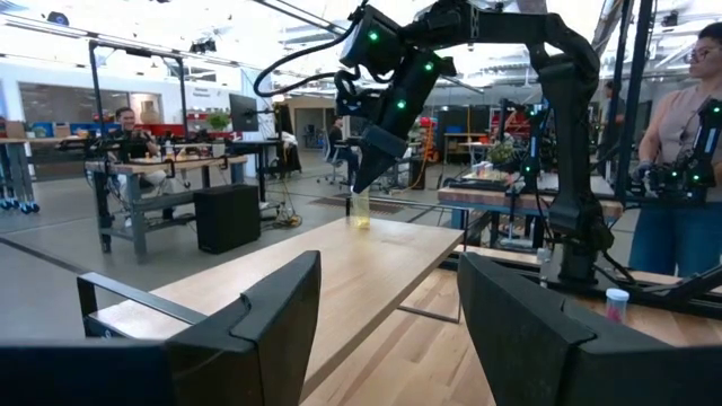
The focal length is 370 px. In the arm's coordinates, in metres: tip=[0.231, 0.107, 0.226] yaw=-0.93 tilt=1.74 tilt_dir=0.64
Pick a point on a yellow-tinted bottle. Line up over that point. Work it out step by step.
Yellow-tinted bottle: pixel (360, 211)
Where the gripper would land: below the picture
Error right in the picture ≈ -0.015 m
Error up in the picture ≈ 0.434 m
Picture right, in the arm's axes = (cos(yaw), sin(yaw)) = (cos(-0.93), sin(-0.93)) = (0.598, -0.802)
Picture up, in the arm's axes = (-sin(yaw), cos(yaw)) = (0.802, 0.598)
Move = error right × picture right + error up × picture up = -0.015 × (0.598, -0.802) + 0.434 × (0.802, 0.598) = (0.339, 0.272) m
Goal = tip + move = (0.231, 0.107) + (0.339, 0.272) = (0.570, 0.379) m
Length of the move = √(0.339² + 0.272²) = 0.435 m
Lined up before the move (within 0.02 m)? 0.435 ≥ 0.02, so no
